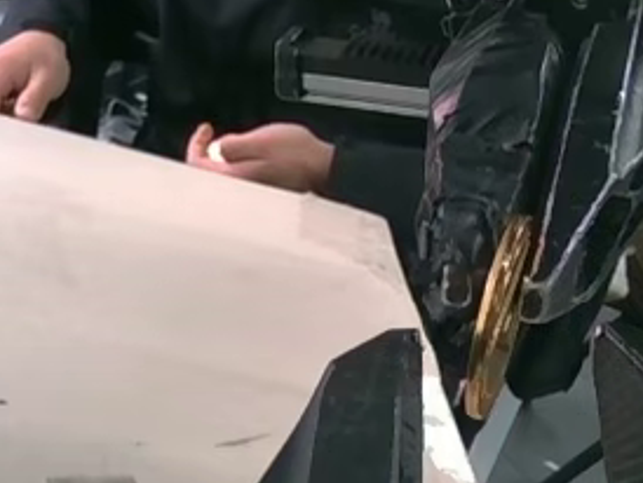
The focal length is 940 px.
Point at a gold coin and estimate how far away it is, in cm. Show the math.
Location: (498, 324)
Opposite edges: (476, 417), (523, 216)
Size in the image = √((523 - 476)² + (417 - 216)²) = 206 px
Real size ≈ 2.3 cm
Distance from the camera = focal length · real size / size in the image = 940 · 2.3 / 206 = 10.5 cm
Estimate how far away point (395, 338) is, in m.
0.101
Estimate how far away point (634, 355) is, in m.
0.096
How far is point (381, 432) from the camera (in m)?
0.077
